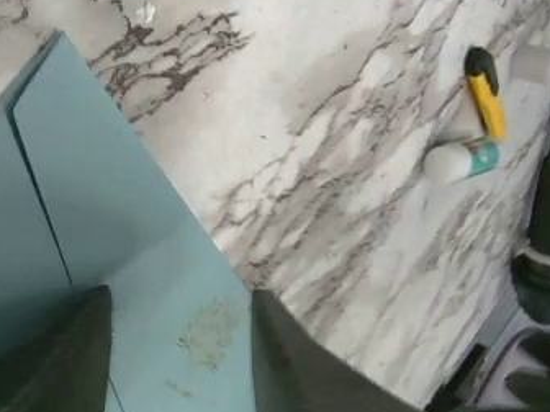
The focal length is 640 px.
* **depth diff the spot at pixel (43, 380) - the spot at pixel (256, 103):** -3.6 in
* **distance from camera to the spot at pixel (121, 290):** 6.2 in
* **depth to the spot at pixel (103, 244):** 5.8 in
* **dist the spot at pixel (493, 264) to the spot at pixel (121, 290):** 18.4 in
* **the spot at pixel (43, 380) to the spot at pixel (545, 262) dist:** 22.9 in
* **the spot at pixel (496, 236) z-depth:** 21.0 in
